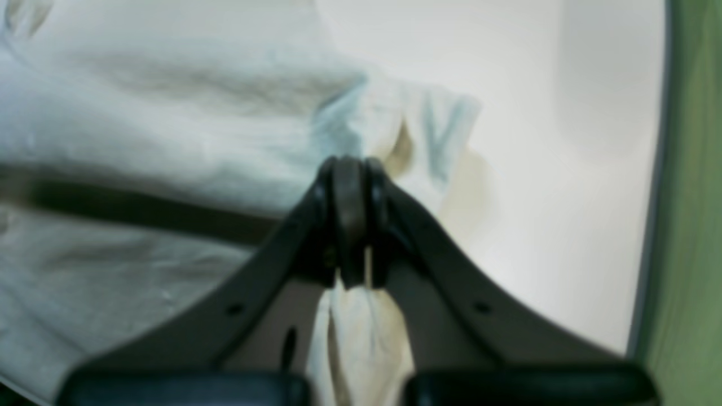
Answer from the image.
Need depth of the surface at (502, 210) from the camera. Tell me briefly.

I'd say 19.1 centimeters.

Can you estimate how far the surface at (501, 248) is from the surface at (502, 210)? Tell me briefly.

~2.4 centimeters

What is the distance between the camera and the surface at (501, 248)? Tell me briefly.

The camera is 18.8 centimeters from the surface at (501, 248).

If I'm looking through this camera, how far away is the surface at (670, 148)? Tell me briefly.

It's about 22.1 centimeters away.

Depth reading at the surface at (681, 224)? Tell me briefly.

21.6 centimeters.

How far into the scene is the surface at (699, 202), counting from the camera? Tell me briefly.

22.1 centimeters, roughly.

What's the as-the-crow-flies distance from the surface at (699, 202) to the surface at (698, 258)? Tell me briefly.

roughly 4.1 centimeters

I want to know how far the surface at (707, 213) is from the camera. Tell me briefly.

22.2 centimeters from the camera.

